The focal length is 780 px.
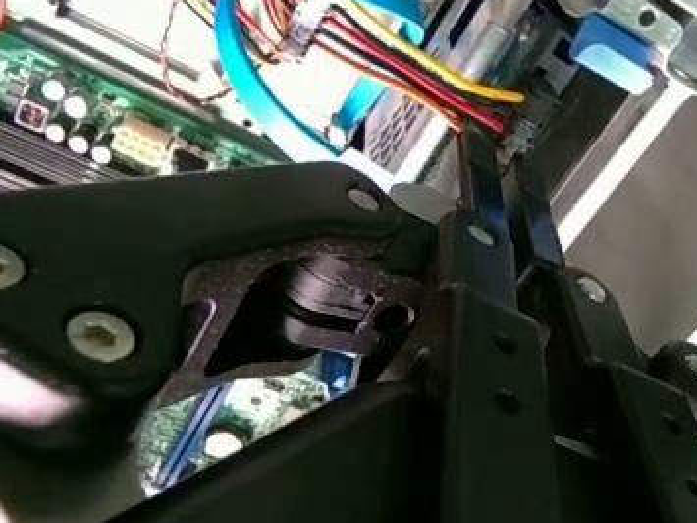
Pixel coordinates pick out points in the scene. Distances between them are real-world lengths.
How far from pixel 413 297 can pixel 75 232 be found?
0.05m

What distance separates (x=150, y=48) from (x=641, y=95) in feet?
0.69

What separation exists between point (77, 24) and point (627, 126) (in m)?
0.22

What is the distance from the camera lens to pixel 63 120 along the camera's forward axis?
313 mm

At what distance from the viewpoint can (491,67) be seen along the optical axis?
0.16 metres

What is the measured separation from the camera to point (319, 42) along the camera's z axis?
5.92 inches

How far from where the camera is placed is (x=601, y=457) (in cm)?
9.2

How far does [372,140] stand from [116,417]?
170 millimetres

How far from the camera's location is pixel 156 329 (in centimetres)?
7.7

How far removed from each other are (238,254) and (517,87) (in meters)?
0.09

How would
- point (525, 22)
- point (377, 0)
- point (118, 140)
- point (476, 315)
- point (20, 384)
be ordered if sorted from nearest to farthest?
point (20, 384), point (476, 315), point (525, 22), point (377, 0), point (118, 140)

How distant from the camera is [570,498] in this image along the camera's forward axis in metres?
0.08

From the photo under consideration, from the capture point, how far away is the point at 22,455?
0.237 ft

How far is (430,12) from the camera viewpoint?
22.8cm

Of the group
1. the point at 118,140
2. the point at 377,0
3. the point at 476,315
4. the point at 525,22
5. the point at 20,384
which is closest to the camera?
the point at 20,384

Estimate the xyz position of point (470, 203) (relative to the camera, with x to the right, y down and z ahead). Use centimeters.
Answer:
(2.1, -1.0, 12.9)

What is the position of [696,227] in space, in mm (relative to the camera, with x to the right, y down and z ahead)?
(107, -10, 228)

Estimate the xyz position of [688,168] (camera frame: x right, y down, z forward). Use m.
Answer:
(0.111, -0.031, 0.243)

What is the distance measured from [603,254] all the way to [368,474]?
220mm

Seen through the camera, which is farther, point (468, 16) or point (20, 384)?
point (468, 16)

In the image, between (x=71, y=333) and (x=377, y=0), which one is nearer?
(x=71, y=333)

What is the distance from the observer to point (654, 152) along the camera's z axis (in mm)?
269

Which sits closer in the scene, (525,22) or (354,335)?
(354,335)
